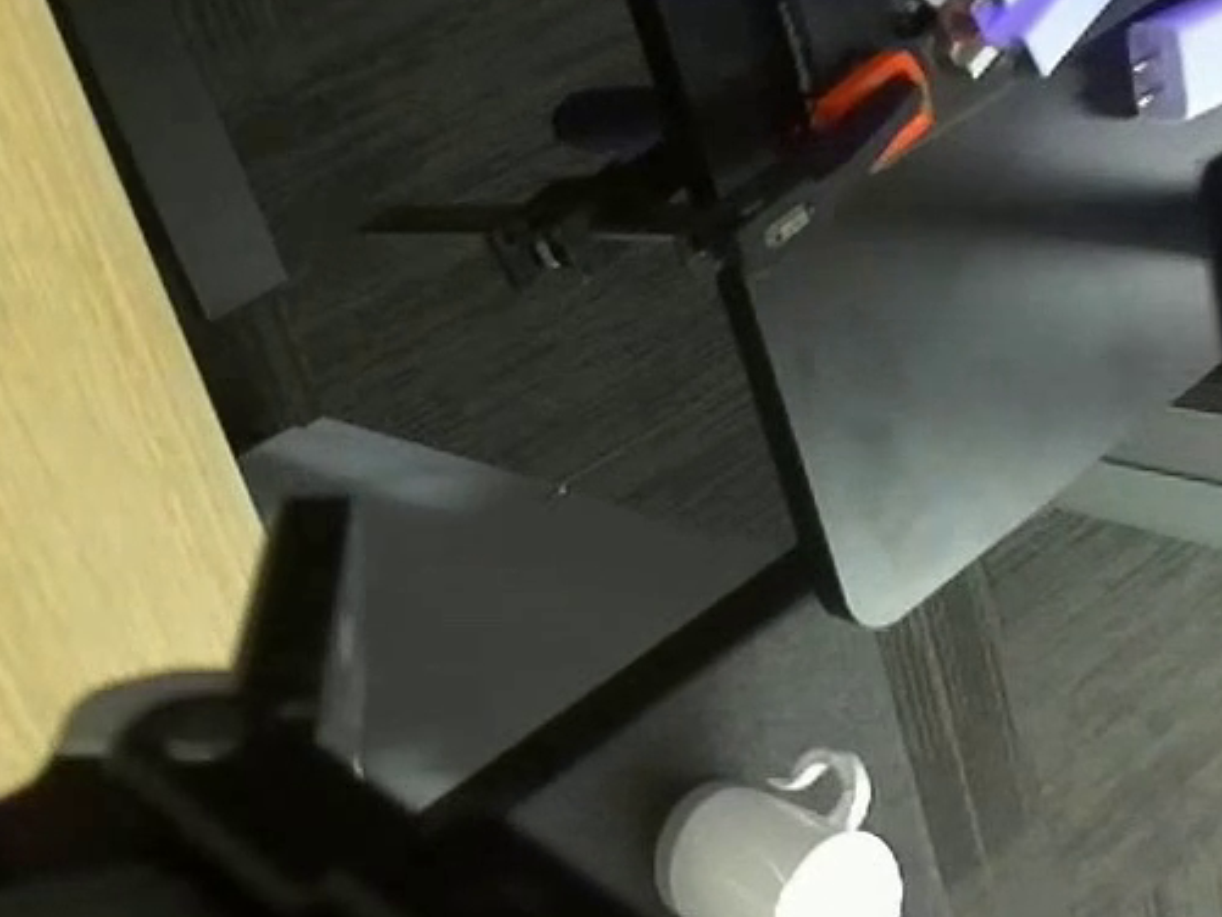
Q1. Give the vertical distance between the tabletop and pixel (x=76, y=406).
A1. Approx. 0.0cm

